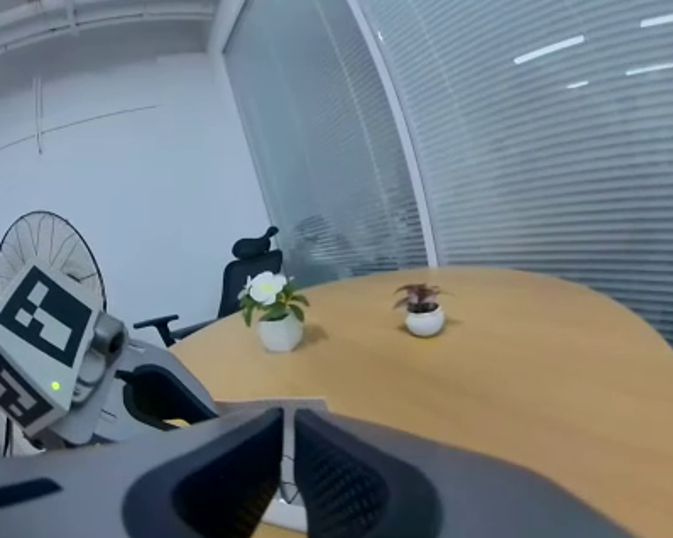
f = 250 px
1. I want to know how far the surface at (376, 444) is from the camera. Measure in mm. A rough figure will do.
about 72 mm
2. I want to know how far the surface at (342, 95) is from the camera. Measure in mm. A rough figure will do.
about 904 mm
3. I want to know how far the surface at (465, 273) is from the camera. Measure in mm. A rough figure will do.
about 680 mm
